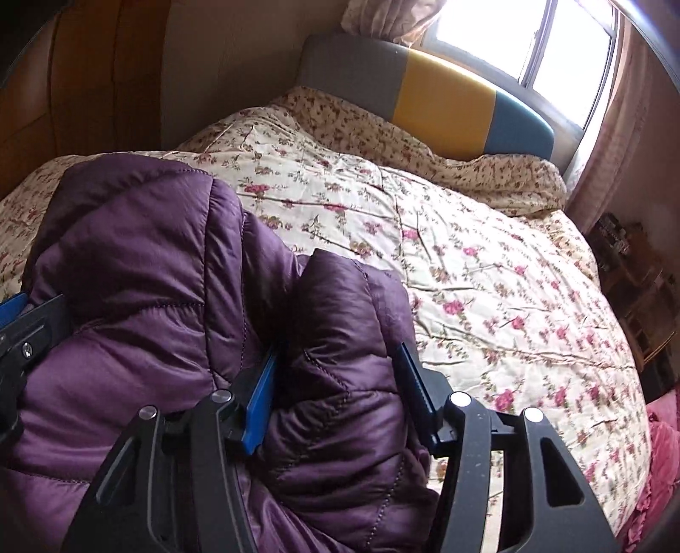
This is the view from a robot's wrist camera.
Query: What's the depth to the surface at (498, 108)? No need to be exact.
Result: 73 cm.
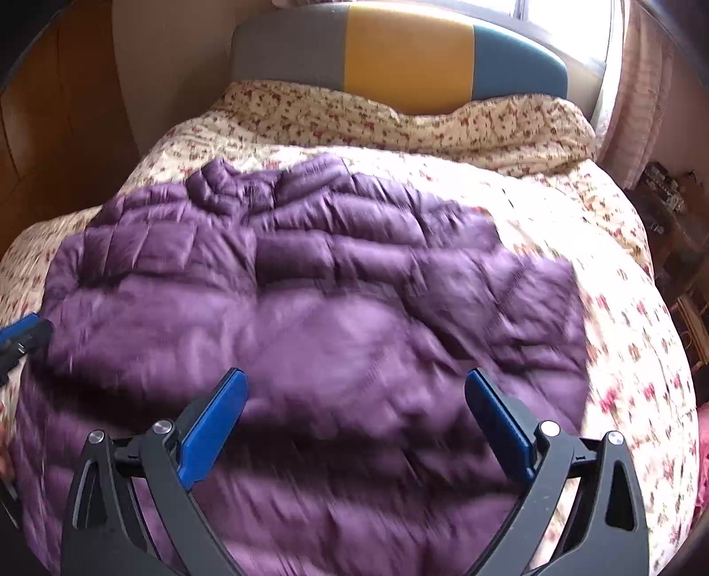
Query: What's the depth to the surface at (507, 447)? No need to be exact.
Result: 7 cm.
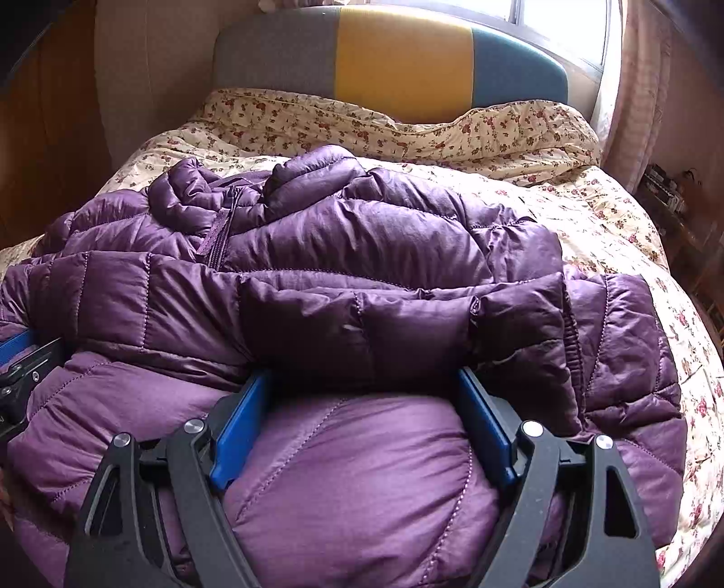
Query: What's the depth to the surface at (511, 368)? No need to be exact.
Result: 9 cm.
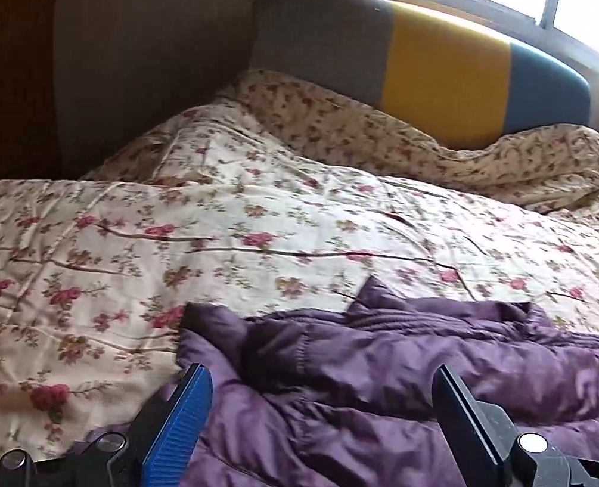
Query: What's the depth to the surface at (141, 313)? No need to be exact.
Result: 27 cm.
